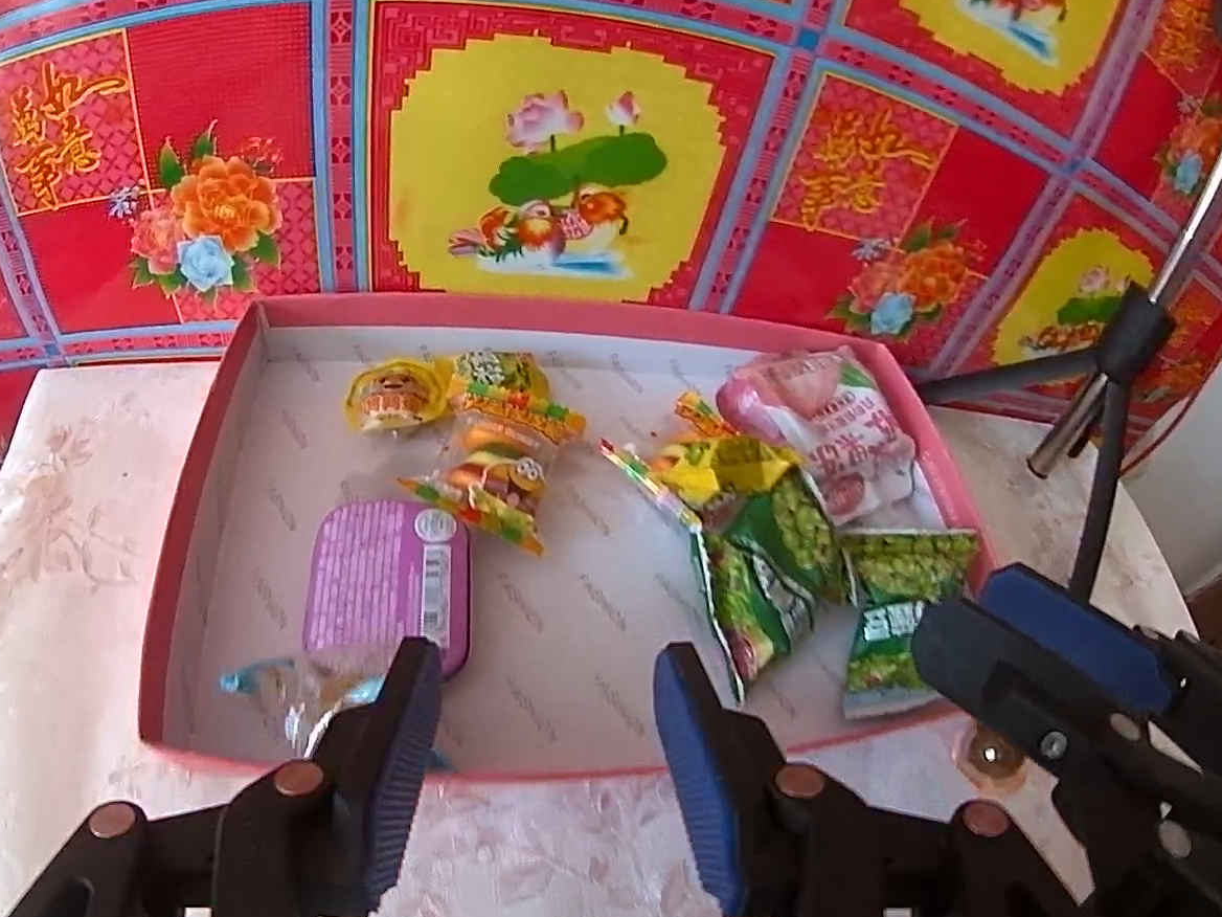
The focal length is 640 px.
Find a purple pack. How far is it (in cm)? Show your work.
Location: (391, 563)
Edges: (310, 572), (469, 595)
Apparent size = sqrt((469 - 310)**2 + (595 - 572)**2) = 161 px
True size ~ 4.7 cm
Distance = focal length * true size / apparent size = 640 * 4.7 / 161 = 18.7 cm
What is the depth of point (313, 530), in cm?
20.2
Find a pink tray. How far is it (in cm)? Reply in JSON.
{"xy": [571, 629], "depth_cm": 19.7}
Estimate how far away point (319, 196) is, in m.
0.197
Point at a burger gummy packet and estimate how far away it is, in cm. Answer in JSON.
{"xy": [507, 435], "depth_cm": 20.8}
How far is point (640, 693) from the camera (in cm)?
18.7
